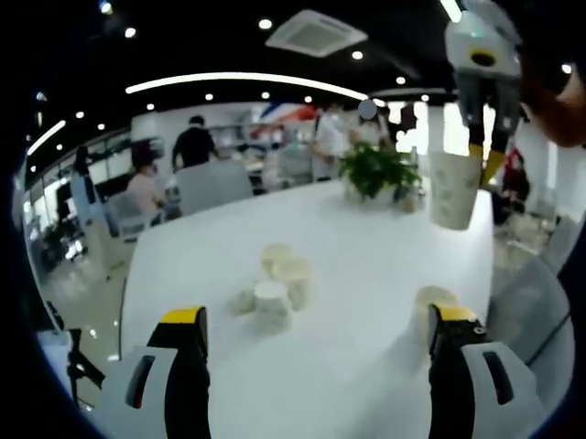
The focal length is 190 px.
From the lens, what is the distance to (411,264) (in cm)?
46.1

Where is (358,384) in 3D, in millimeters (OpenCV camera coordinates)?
(65, 225, 202)

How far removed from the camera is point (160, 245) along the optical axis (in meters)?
0.593

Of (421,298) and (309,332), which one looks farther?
(309,332)

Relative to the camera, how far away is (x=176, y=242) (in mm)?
615

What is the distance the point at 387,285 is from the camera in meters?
0.400

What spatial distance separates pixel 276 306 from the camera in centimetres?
28.3

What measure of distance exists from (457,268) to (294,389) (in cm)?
48.8

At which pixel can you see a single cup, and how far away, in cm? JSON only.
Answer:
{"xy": [434, 294], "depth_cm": 24.3}

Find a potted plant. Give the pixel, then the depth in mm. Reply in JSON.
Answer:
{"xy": [378, 169], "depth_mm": 747}

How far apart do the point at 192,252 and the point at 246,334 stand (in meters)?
0.391

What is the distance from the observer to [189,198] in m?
0.929

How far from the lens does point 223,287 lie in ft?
1.334

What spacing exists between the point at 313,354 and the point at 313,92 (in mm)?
6537

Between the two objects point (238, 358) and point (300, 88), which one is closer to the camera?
point (238, 358)

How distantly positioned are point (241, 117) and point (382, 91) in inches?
153.81

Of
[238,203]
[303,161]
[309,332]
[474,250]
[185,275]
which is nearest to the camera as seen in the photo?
[309,332]

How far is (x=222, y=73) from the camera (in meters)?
2.338

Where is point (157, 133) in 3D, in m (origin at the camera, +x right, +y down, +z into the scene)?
(-3.613, -2.161, 3.109)
